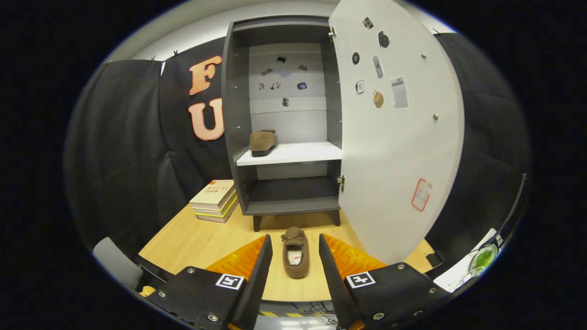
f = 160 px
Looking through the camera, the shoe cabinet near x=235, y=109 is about 18.0 inches away.
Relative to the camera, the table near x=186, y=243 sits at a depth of 17.5 inches.
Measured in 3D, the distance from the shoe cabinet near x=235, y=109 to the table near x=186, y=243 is 23.2 inches.
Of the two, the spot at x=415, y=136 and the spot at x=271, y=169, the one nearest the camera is the spot at x=415, y=136.
